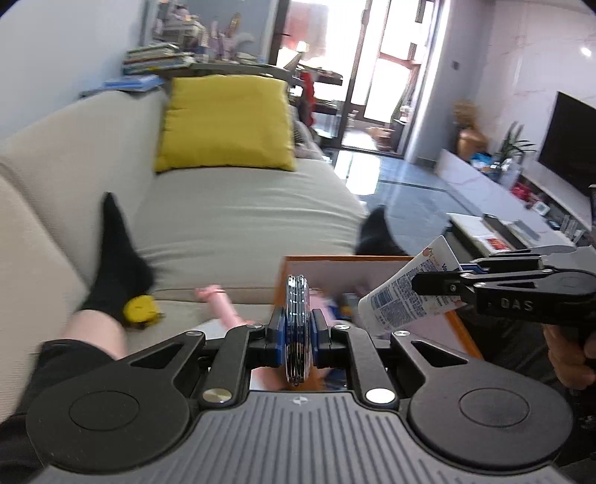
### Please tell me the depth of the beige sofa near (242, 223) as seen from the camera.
The camera is 0.585 m from the beige sofa near (242, 223).

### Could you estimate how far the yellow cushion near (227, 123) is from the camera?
Maybe 0.810 m.

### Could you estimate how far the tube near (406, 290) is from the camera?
Maybe 0.222 m.

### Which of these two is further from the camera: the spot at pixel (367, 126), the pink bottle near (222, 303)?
The spot at pixel (367, 126).

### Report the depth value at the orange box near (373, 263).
The camera is 0.387 m from the orange box near (373, 263).

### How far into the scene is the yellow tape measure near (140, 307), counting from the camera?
Roughly 0.365 m.

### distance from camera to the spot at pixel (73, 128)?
Roughly 0.373 m.

